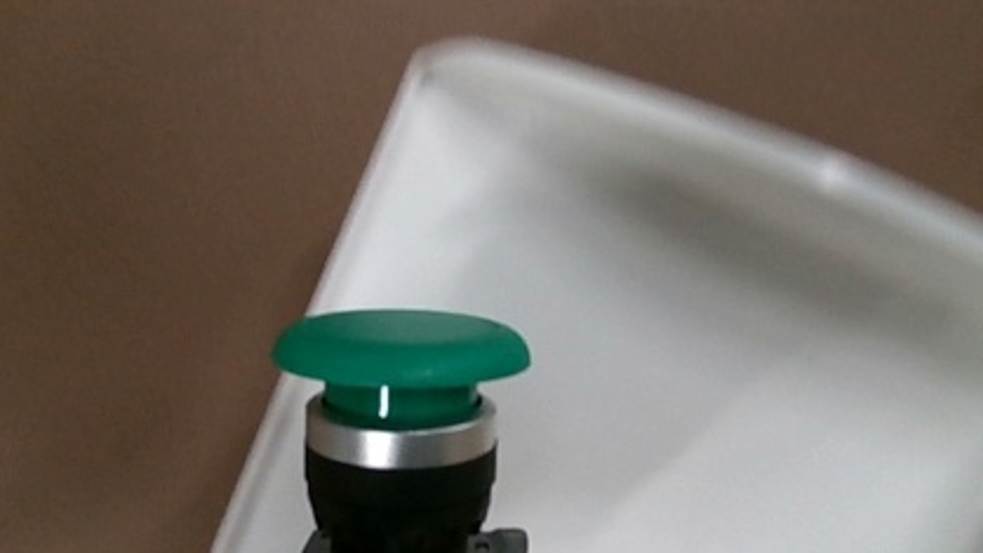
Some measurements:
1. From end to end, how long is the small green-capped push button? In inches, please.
It's 1.4 inches long.
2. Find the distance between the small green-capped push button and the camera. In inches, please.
The small green-capped push button sits about 5.0 inches away.
